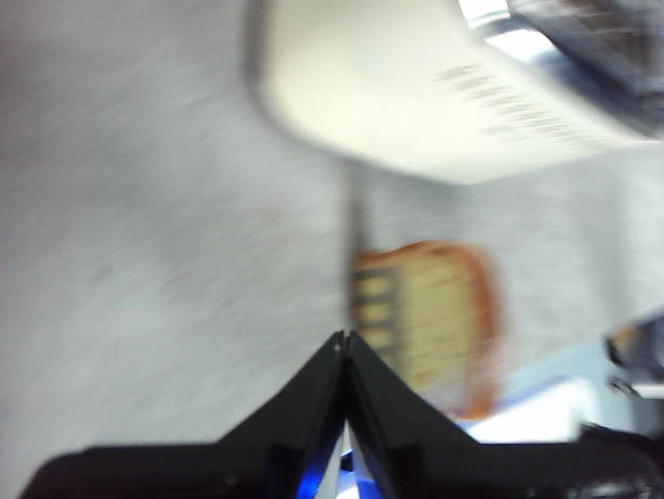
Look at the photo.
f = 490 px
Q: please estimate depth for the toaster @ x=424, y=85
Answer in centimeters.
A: 25.8 centimeters.
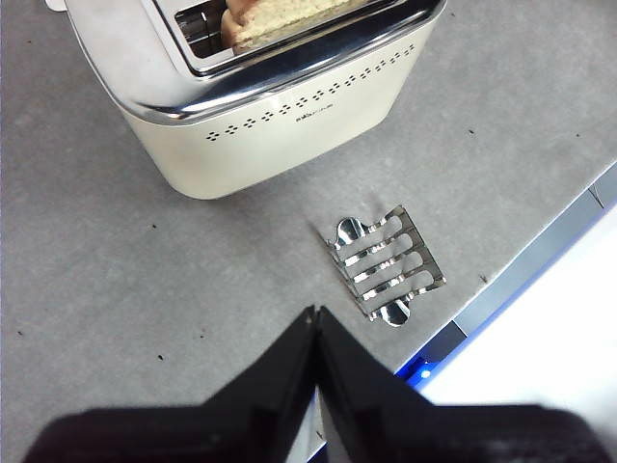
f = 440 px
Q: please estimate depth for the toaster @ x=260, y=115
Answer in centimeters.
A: 29.7 centimeters.
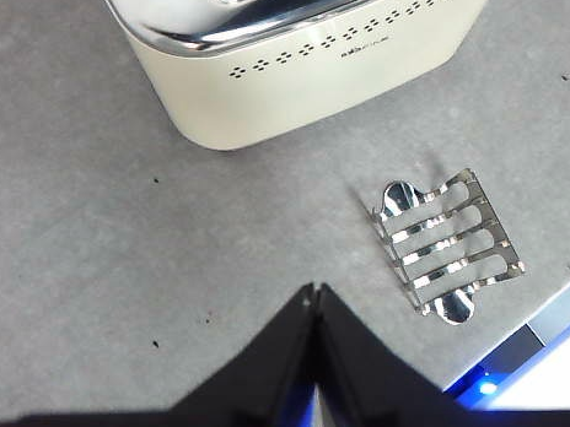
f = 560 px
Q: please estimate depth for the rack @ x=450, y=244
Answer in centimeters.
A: 43.3 centimeters.
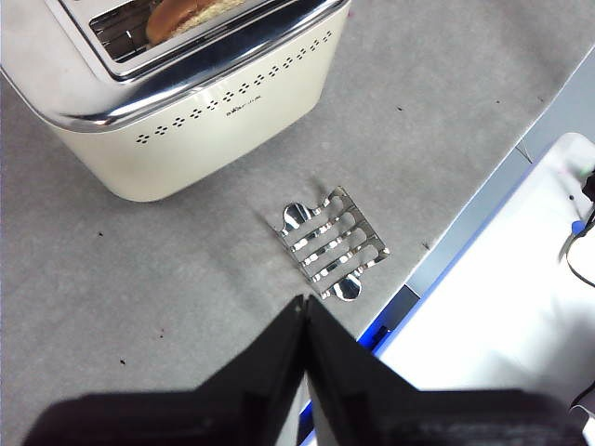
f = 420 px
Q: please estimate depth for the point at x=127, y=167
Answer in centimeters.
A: 31.5 centimeters.
